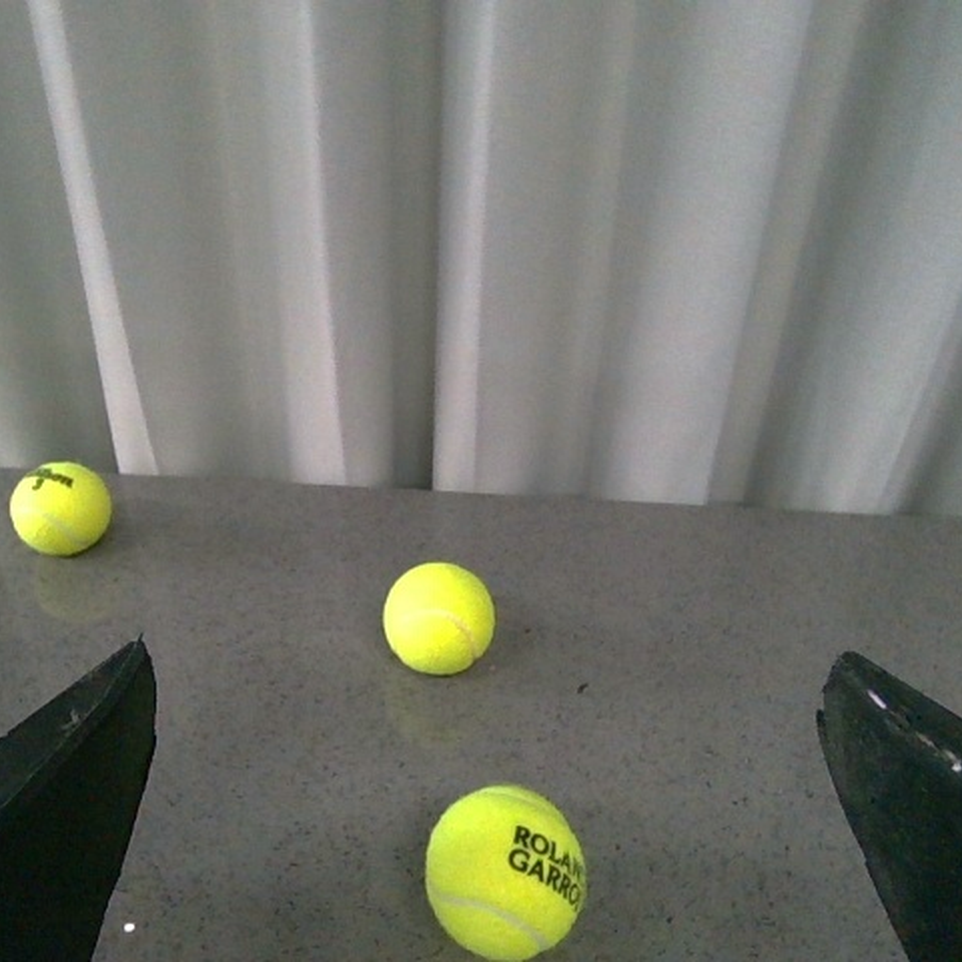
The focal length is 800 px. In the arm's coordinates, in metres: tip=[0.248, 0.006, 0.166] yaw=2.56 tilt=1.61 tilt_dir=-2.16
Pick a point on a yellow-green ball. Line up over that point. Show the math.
Yellow-green ball: at (504, 852)
Spot straight below the gripper: below the picture
Error right in the picture ≈ 0.024 m
Error up in the picture ≈ 0.135 m
Picture right, in the arm's axes = (cos(yaw), sin(yaw)) = (cos(2.56), sin(2.56)) = (-0.836, 0.549)
Picture up, in the arm's axes = (-sin(yaw), cos(yaw)) = (-0.549, -0.836)
Move = error right · picture right + error up · picture up = 0.024 · (-0.836, 0.549) + 0.135 · (-0.549, -0.836) = (-0.094, -0.100) m
Goal = tip + move = (0.248, 0.006) + (-0.094, -0.100) = (0.154, -0.094) m
Length of the move = √((-0.094)² + (-0.100)²) = 0.137 m
Lined up to begin with (within 0.02 m)? 0.137 ≥ 0.02, so no
